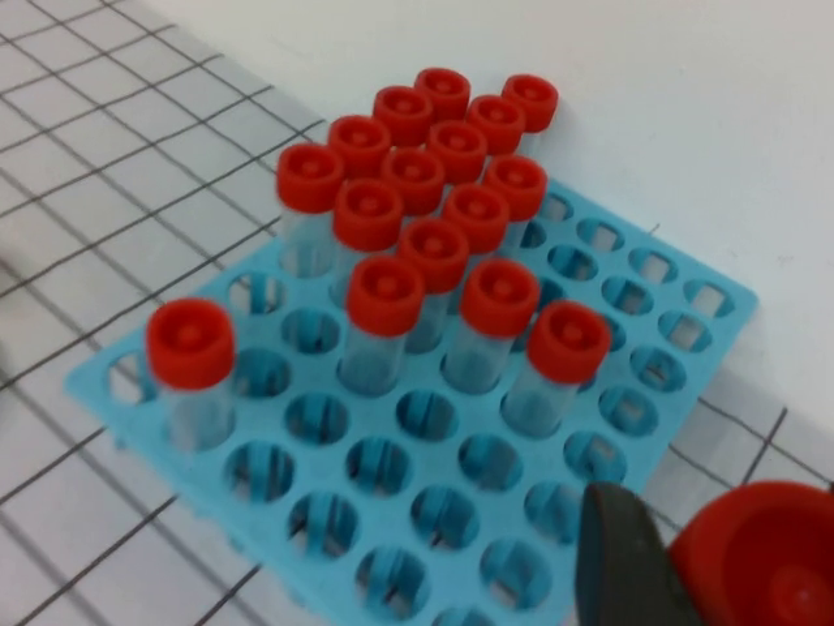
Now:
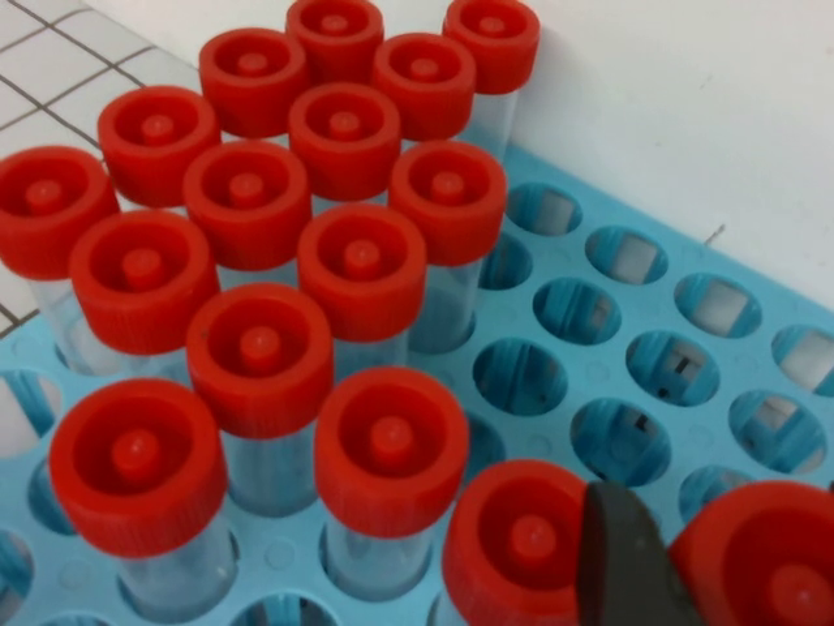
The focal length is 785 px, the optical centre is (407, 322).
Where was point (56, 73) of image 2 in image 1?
[195, 103]
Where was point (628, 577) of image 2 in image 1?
on the gripper
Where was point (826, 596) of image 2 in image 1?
on the gripper
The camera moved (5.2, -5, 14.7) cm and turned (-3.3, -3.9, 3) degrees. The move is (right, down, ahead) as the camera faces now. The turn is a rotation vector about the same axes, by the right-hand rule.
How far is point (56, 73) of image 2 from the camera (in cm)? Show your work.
Same point in image 1: (195, 103)
Lens distortion: small
Without the rotation = (195, 103) rotated by (3.3, 3.9, -3) degrees = (236, 68)
Shift in x = 236 - 56 = 180 px
Pixels from centre = 236 - 407 = -171 px
Depth = (focal length * move right - pixels from centre * move ahead) / shift = (785 * 5.2 - (-171) * 14.7) / 180 = (4082 - (-2513.7)) / 180 = 6595.7 / 180 = 36.6 cm
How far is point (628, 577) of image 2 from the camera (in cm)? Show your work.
Same point in image 1: it moves with the camera, so can't triangulate
Depth by eye ~ 8.5 cm
